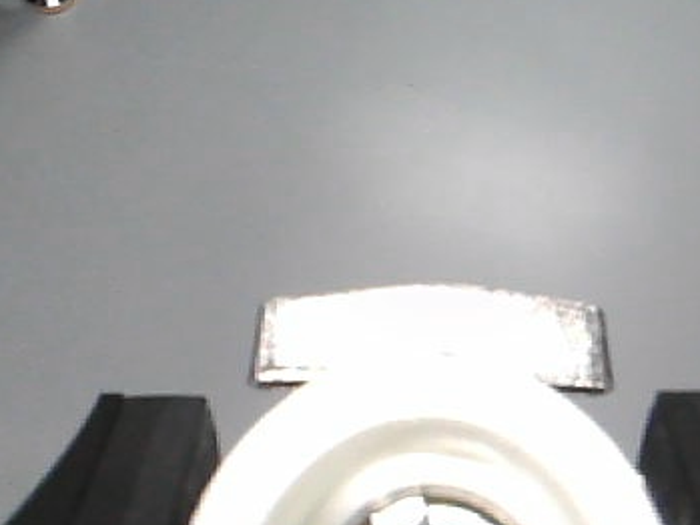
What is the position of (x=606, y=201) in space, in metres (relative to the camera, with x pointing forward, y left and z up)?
(1.386, -0.365, 0.086)

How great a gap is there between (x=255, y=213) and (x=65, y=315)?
0.280 m

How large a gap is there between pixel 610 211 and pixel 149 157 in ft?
2.176

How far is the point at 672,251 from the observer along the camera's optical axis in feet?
4.400

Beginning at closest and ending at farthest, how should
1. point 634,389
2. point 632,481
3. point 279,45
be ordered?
point 632,481 < point 634,389 < point 279,45

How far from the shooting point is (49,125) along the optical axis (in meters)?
1.477

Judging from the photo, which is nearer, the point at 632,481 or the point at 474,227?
the point at 632,481

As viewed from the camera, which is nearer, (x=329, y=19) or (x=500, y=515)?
(x=500, y=515)

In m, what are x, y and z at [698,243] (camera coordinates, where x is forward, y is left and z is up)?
(1.347, -0.483, 0.026)

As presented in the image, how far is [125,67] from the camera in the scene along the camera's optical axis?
1.529 m

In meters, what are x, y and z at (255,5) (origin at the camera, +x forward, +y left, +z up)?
(1.589, 0.151, 0.415)

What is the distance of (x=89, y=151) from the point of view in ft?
4.762

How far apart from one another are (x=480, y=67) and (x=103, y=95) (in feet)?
1.872

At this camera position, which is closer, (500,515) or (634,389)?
(500,515)

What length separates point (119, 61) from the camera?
1536mm

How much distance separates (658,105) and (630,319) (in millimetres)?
376

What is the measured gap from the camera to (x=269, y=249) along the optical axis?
135.2 centimetres

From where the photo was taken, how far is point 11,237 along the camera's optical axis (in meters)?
1.379

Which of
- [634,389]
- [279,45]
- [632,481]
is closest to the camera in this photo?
[632,481]

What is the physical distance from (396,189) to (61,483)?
129.2 cm

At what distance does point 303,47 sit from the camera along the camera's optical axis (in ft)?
5.066

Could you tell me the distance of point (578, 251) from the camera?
1346 millimetres

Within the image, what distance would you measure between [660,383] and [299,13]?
804 mm
